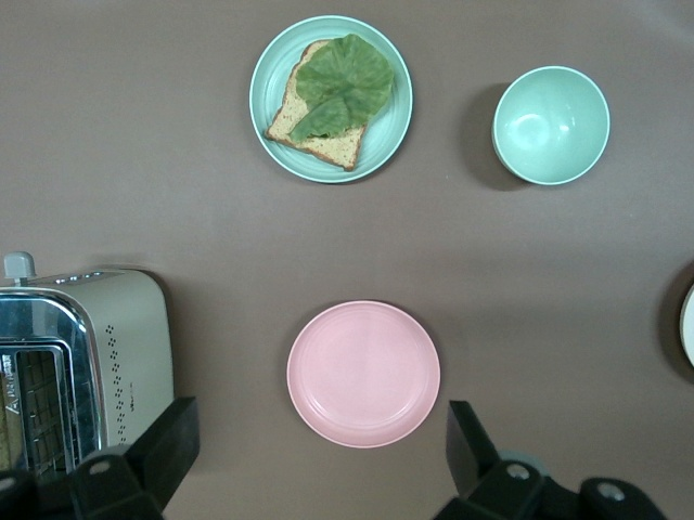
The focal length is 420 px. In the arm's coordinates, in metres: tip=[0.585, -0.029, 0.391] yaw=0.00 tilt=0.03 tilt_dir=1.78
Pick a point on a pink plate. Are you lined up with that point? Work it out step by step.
Pink plate: at (363, 374)
Spot straight below the gripper: (344, 293)
Error right in the image ≈ 0.023 m
Error up in the image ≈ -0.111 m
Image right, in the arm's axes = (cos(yaw), sin(yaw)) = (cos(0.00), sin(0.00)) = (1.000, 0.000)
Image up, in the arm's axes = (-sin(yaw), cos(yaw)) = (0.000, 1.000)
Move = error right × image right + error up × image up = 0.023 × (1.000, 0.000) + (-0.111) × (0.000, 1.000) = (0.023, -0.111) m
New position = tip + move = (0.585, -0.029) + (0.023, -0.111) = (0.608, -0.140) m
Distance to move = √(0.023² + (-0.111)²) = 0.113 m
Lined up (within 0.02 m)? 0.113 ≥ 0.02, so no
